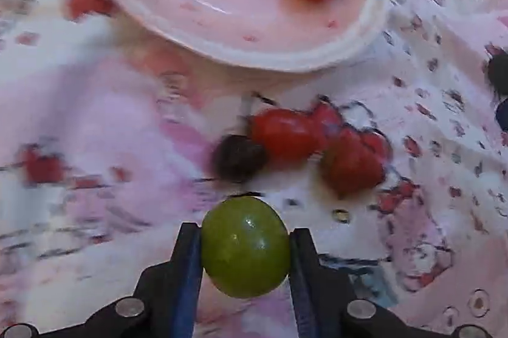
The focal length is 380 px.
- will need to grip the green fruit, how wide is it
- I'd put it at 2.8cm.
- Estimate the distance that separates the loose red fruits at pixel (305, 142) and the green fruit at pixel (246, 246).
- They're about 8.4cm apart.
